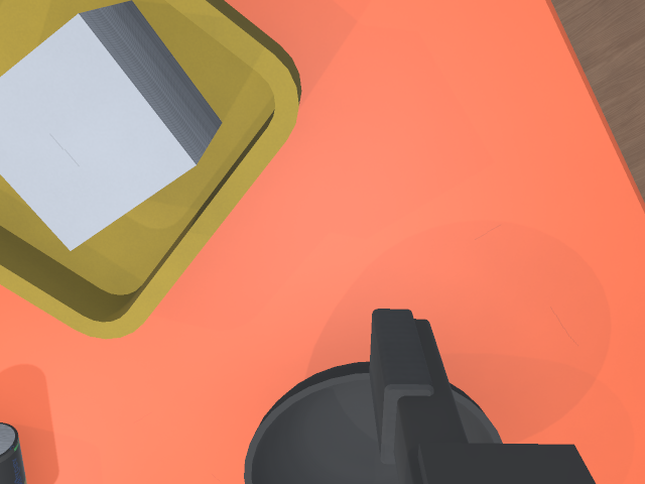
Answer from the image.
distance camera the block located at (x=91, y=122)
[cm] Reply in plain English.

That's 17.2 centimetres.

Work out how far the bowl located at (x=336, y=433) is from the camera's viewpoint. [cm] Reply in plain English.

Somewhere near 27.9 centimetres.

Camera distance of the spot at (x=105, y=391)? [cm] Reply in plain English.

Roughly 27.5 centimetres from the viewpoint.

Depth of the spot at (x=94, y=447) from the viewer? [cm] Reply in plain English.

The camera is 28.9 centimetres from the spot at (x=94, y=447).

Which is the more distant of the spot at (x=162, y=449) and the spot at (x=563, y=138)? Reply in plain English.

Looks like the spot at (x=162, y=449).

